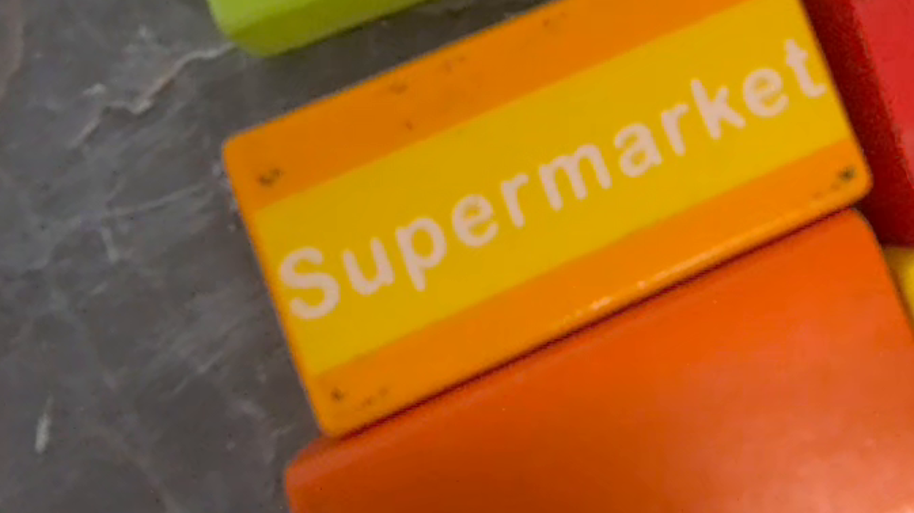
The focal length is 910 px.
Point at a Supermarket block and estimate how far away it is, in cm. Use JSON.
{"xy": [602, 147], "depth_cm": 8.8}
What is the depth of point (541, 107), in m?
0.088
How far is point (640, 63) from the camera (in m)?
0.089
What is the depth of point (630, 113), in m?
0.088
